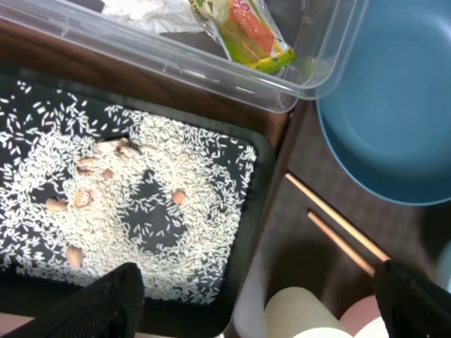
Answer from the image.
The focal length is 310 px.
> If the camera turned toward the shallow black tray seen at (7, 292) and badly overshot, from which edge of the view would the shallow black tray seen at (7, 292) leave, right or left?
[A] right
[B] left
A
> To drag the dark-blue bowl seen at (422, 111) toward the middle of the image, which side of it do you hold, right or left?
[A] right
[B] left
B
